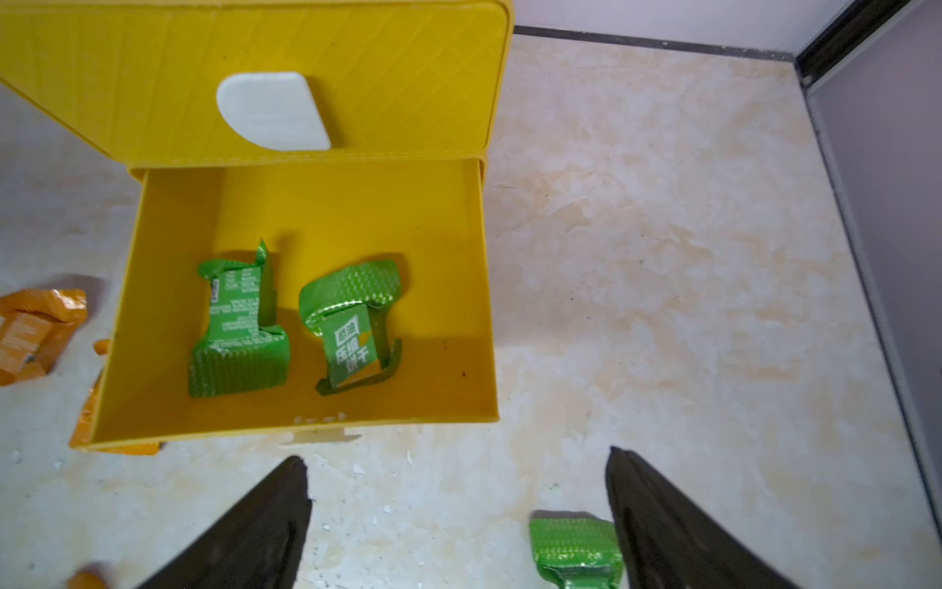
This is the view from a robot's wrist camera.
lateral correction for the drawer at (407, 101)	left
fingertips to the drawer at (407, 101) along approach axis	4 in
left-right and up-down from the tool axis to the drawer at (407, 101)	left 1 in, up 4 in
